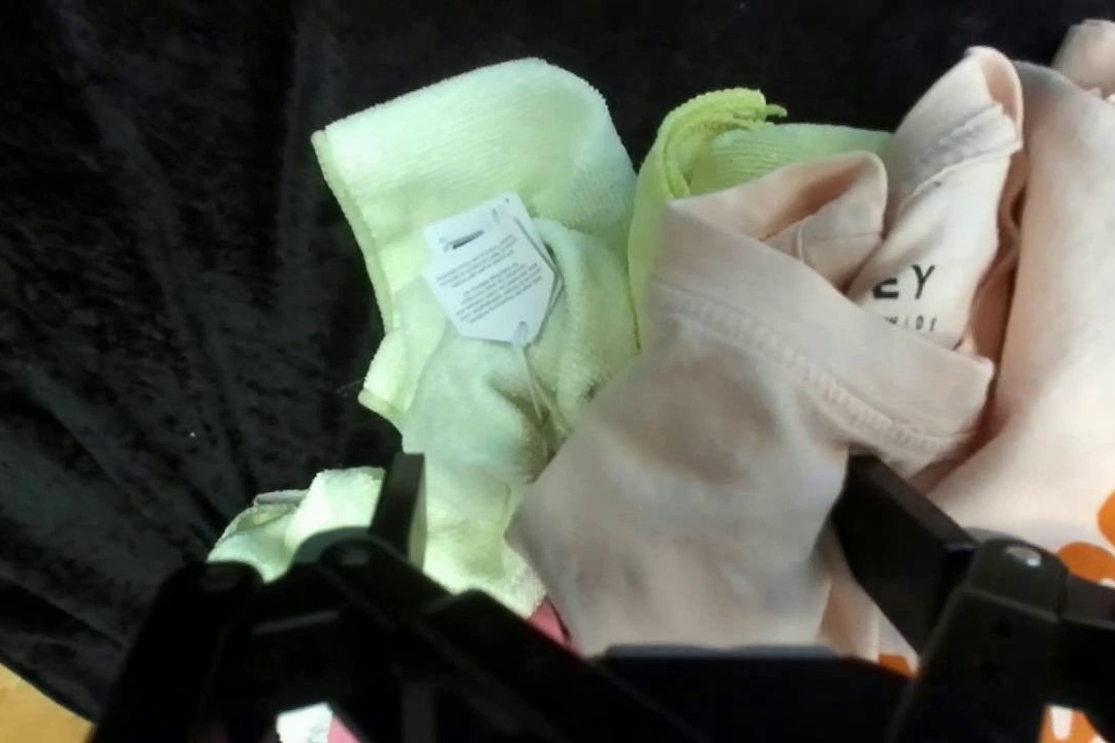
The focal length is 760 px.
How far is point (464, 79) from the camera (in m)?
0.240
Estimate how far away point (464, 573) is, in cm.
22.9
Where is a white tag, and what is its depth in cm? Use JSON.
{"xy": [495, 270], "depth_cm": 24.0}
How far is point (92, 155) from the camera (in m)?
0.272
